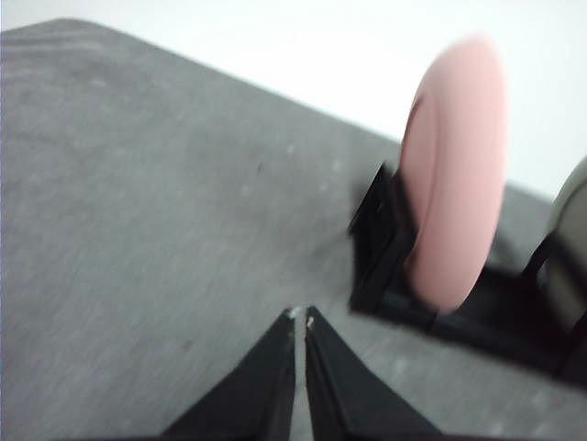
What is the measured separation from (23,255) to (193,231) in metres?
0.115

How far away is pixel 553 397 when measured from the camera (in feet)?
1.104

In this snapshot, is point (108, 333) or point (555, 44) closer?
point (108, 333)

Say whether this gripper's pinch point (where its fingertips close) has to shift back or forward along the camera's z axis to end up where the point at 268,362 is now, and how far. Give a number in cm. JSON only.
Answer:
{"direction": "back", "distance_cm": 3.3}

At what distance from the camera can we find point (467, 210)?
9.69 inches

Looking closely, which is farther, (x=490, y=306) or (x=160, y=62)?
(x=160, y=62)

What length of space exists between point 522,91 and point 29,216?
2.284 ft

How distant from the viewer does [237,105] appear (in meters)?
0.601

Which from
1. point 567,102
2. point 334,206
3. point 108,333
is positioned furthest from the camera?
point 567,102

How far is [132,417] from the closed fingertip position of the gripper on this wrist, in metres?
0.133

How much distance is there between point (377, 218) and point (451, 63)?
13.6 centimetres

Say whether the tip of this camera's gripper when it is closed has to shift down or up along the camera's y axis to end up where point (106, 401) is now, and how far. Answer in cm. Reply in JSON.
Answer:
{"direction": "down", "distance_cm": 5.9}

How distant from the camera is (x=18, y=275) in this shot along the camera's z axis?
0.803ft

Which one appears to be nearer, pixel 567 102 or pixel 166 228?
pixel 166 228

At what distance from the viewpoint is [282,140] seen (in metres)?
0.558

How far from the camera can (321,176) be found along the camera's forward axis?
1.674 ft

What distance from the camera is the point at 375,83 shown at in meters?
0.684

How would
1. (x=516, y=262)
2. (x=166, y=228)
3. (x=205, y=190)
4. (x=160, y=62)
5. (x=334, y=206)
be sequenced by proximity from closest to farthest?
(x=166, y=228) → (x=205, y=190) → (x=334, y=206) → (x=516, y=262) → (x=160, y=62)

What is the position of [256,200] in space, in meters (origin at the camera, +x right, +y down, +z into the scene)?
(-0.044, -0.020, 0.410)

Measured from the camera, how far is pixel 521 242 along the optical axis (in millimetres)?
576

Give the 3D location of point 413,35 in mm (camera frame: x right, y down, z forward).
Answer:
(173, -285, 643)

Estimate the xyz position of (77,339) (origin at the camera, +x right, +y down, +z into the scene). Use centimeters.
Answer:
(-12.0, 6.4, 22.6)

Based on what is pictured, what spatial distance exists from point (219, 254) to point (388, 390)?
258mm

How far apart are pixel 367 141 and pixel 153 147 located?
37.2cm

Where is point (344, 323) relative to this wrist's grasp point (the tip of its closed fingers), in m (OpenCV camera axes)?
(0.032, 0.048, 0.191)

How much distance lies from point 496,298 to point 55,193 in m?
0.406

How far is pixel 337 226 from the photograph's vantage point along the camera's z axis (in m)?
0.426
